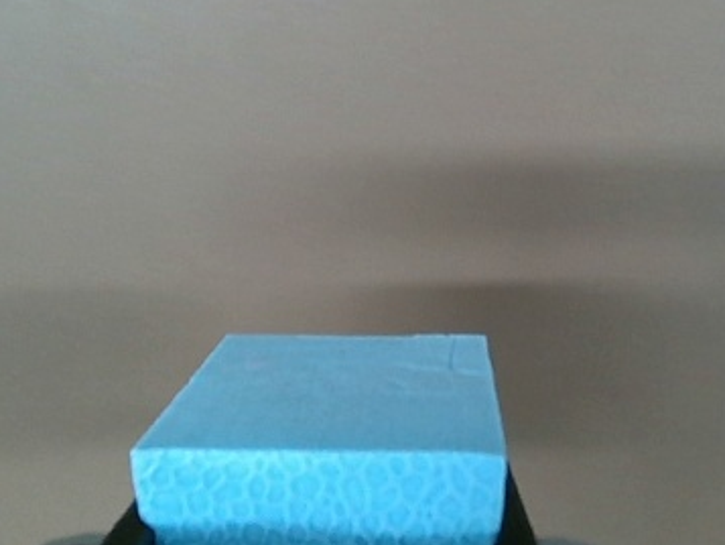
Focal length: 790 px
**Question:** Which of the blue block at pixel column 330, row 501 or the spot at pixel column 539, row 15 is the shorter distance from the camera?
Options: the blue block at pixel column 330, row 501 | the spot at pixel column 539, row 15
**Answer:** the blue block at pixel column 330, row 501

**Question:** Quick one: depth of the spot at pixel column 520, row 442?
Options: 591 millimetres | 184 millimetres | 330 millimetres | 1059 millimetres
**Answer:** 330 millimetres

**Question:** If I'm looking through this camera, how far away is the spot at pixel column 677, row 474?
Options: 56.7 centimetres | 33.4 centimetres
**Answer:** 33.4 centimetres

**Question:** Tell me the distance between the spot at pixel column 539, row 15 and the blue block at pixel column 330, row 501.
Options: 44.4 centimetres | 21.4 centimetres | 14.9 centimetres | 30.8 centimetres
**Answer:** 21.4 centimetres

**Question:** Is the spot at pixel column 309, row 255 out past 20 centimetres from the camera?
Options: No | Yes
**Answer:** Yes

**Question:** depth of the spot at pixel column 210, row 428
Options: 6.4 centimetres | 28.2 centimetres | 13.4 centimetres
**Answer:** 13.4 centimetres

